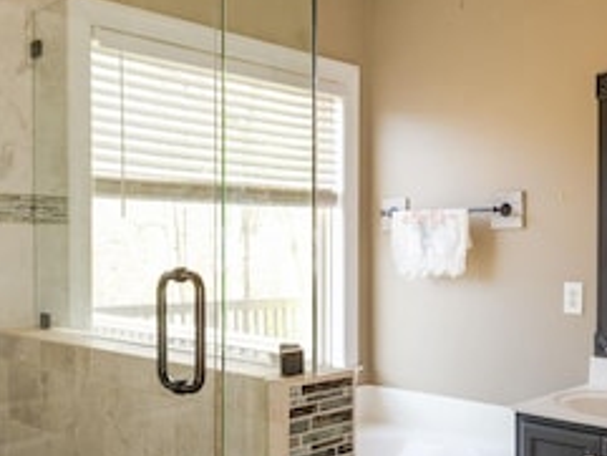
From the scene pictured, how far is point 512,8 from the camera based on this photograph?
2946 millimetres

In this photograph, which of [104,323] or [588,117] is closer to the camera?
[104,323]

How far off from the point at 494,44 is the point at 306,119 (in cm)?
150

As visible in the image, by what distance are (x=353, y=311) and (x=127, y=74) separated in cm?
163

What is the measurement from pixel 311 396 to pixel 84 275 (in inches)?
40.0

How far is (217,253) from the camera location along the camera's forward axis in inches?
68.1

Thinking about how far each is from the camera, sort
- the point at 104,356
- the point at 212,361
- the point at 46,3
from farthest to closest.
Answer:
the point at 46,3 > the point at 104,356 > the point at 212,361

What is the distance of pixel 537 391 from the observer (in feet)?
9.20

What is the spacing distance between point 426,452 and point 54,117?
6.30 ft

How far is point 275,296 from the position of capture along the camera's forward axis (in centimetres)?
176

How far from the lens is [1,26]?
94.7 inches

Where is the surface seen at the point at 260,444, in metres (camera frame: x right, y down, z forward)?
(-0.09, 0.48, 1.58)

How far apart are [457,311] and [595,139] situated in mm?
949

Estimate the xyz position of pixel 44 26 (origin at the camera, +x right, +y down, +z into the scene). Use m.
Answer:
(-0.81, -0.63, 2.43)

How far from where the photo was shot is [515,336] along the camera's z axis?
9.52 feet

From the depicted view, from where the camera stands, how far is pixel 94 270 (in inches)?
88.7

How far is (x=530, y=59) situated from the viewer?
2.88 m

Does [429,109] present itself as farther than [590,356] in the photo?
Yes

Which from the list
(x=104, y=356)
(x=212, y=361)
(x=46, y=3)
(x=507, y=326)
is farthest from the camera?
(x=507, y=326)

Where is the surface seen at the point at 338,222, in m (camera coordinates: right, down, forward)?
(0.18, -0.02, 3.44)

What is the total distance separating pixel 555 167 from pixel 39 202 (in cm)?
188

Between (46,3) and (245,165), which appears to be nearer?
(245,165)

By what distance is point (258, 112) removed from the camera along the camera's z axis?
1783mm
